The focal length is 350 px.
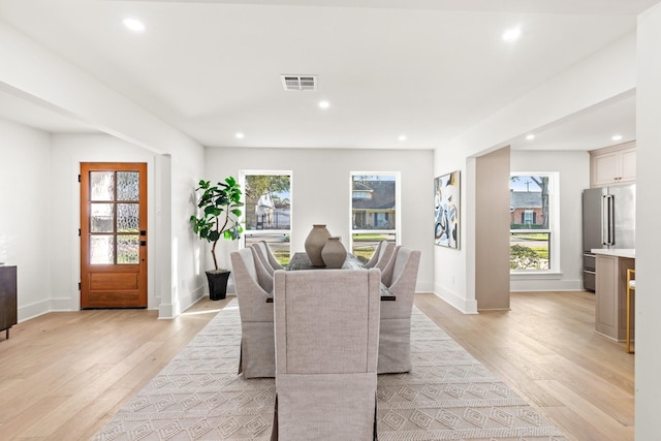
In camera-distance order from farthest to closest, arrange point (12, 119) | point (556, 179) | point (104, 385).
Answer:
point (556, 179), point (12, 119), point (104, 385)

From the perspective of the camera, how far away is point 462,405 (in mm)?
2391

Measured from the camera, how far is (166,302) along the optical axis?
4.56 metres

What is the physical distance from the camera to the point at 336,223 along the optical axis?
6016mm

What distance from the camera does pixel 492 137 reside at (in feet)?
13.4

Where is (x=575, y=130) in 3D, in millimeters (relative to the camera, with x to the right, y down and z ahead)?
(3297, -1208, 4766)

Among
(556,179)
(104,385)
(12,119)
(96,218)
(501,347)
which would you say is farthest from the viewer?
(556,179)

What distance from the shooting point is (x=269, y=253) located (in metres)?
4.41

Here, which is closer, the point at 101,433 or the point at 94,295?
the point at 101,433

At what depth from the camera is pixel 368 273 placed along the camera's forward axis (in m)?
1.73

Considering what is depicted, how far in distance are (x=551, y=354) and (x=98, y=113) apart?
15.3 feet

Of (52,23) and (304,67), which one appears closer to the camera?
(52,23)

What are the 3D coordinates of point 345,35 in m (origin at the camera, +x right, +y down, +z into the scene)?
(0.10, -1.22, 2.33)

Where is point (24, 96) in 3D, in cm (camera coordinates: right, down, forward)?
(-209, -84, 242)

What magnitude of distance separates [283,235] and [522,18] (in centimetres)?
470

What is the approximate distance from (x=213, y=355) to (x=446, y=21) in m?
3.23

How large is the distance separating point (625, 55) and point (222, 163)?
5.21 metres

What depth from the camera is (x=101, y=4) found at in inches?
79.0

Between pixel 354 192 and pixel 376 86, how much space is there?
308 cm

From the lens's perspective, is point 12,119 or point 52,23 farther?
point 12,119

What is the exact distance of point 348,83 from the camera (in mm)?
3137

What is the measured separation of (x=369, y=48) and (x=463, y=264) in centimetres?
339

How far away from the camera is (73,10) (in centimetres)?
207
